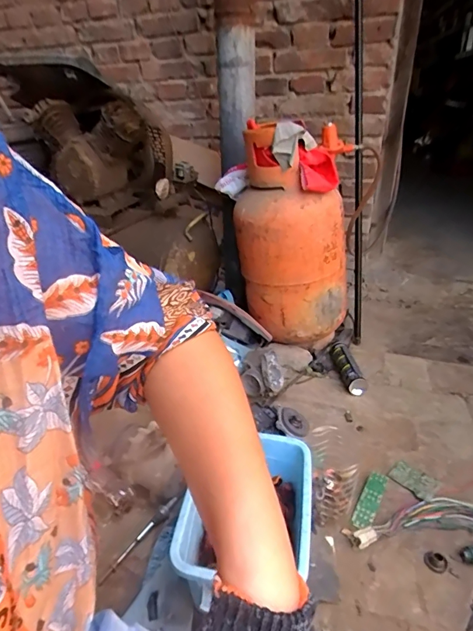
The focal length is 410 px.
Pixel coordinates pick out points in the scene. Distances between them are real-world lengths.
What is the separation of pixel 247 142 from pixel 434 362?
81.8cm

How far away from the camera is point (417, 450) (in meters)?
0.928

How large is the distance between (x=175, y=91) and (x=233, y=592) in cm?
159.9

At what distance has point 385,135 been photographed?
1.352 metres

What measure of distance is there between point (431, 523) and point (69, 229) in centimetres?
82.3

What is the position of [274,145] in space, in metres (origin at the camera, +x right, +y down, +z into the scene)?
(0.094, -0.422, 1.029)

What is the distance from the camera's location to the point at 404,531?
29.76 inches

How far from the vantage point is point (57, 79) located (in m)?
1.145

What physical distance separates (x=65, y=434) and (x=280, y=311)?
0.969m

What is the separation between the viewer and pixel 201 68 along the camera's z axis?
1393 millimetres

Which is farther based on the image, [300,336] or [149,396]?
[300,336]

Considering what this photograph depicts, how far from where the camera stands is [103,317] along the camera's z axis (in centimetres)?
26.8

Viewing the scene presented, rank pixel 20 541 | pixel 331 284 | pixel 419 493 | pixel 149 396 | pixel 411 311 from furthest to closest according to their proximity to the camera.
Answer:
pixel 411 311
pixel 331 284
pixel 419 493
pixel 149 396
pixel 20 541

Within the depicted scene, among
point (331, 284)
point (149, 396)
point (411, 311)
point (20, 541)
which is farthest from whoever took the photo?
point (411, 311)

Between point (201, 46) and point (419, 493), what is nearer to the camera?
point (419, 493)

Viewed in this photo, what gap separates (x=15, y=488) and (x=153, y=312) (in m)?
0.140

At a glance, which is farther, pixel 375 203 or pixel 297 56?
pixel 375 203

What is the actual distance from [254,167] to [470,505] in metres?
0.911

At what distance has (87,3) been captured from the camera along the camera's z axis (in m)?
1.406

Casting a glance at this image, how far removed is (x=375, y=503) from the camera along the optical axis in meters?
0.806

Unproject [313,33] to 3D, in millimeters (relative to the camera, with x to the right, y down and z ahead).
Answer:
(234, -860, 1263)

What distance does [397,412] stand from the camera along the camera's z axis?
104.6 centimetres

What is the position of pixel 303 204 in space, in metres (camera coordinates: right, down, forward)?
(0.171, -0.282, 1.049)
